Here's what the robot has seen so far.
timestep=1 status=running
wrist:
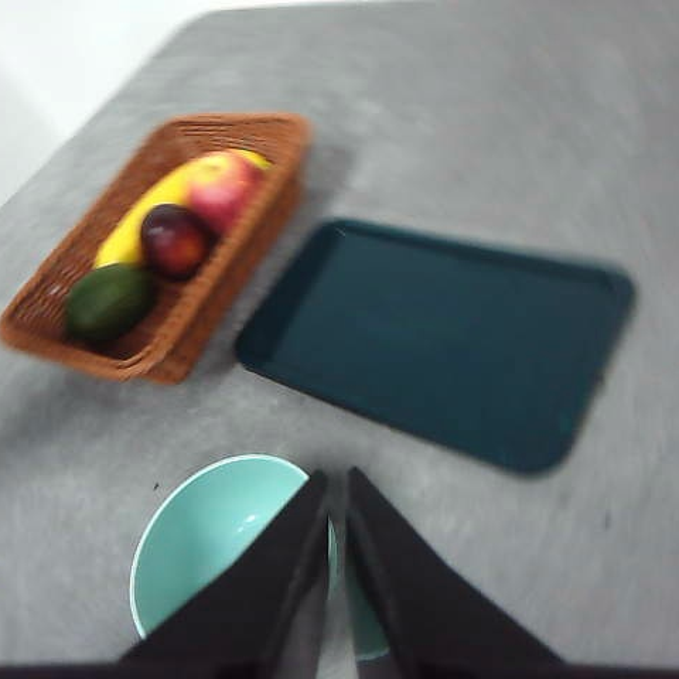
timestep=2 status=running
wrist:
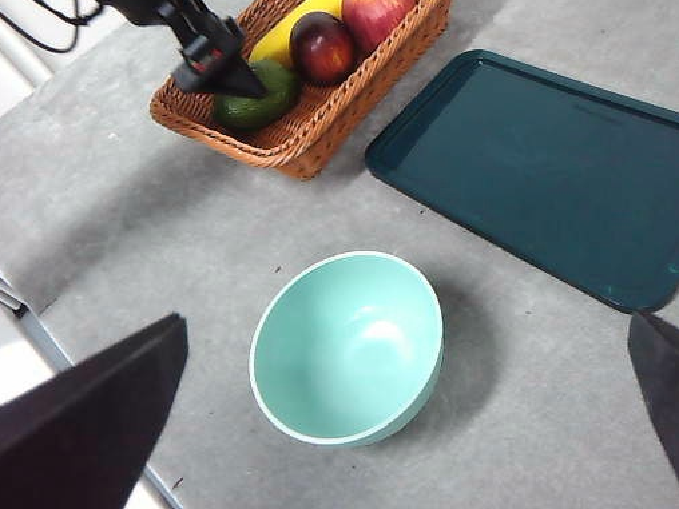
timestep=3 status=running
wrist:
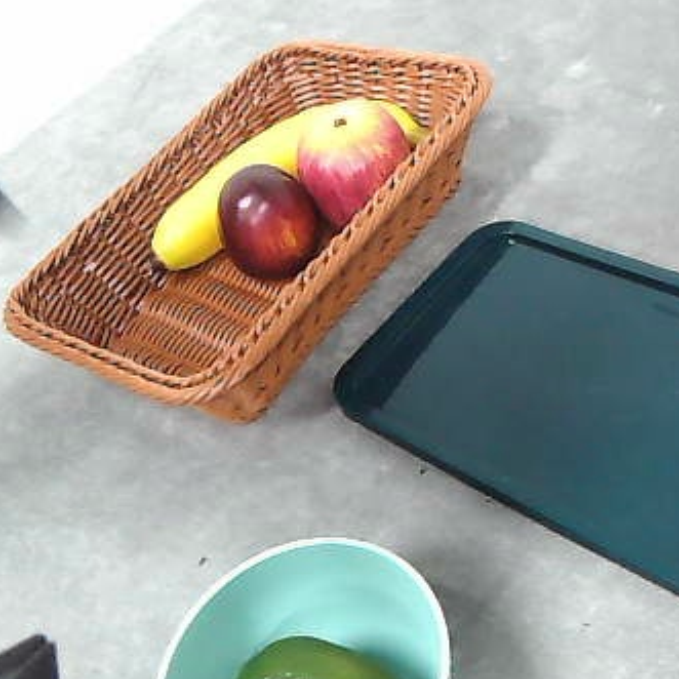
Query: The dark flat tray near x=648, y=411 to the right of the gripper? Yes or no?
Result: yes
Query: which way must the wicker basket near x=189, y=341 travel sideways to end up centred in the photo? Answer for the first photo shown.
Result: right
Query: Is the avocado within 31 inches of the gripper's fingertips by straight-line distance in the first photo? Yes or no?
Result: yes
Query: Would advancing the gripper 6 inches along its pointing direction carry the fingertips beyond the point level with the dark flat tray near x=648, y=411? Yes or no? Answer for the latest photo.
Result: no
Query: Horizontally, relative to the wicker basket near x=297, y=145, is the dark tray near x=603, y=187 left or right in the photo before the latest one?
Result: right
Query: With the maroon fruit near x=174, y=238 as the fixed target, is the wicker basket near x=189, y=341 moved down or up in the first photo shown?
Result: up
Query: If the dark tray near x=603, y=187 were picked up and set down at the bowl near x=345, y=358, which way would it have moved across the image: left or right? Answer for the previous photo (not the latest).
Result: left
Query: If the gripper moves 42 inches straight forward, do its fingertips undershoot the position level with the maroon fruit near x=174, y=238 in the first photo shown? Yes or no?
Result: no
